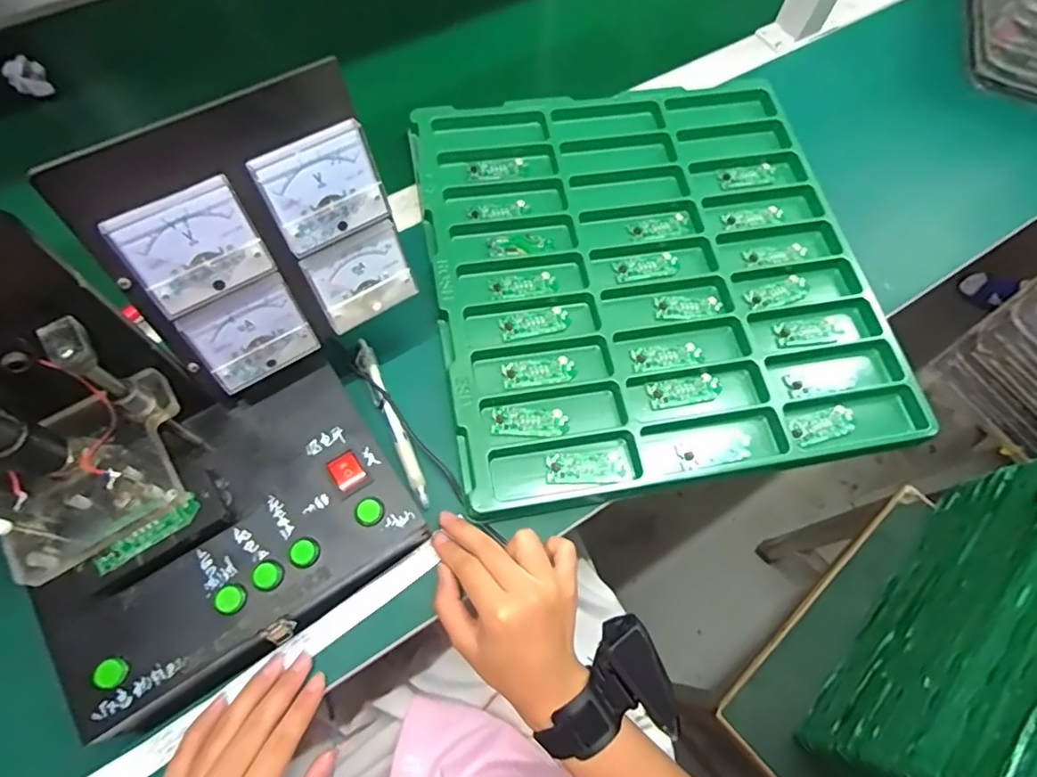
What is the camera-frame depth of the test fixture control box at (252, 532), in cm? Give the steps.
Edge pixels: (47, 649), (375, 439)
True size across the view ≈ 25.3 cm
Apparent size = sqrt((375 - 47)^2 + (649 - 439)^2) = 389 px
Focal length ≈ 580 px
Depth = focal length * true size / apparent size = 580 * 25.3 / 389 = 37.7 cm
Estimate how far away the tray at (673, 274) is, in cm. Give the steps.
Edge pixels: (463, 487), (931, 409)
True size across the view ≈ 41.2 cm
Apparent size = sqrt((931 - 463)^2 + (487 - 409)^2) = 474 px
Depth = focal length * true size / apparent size = 580 * 41.2 / 474 = 50.4 cm
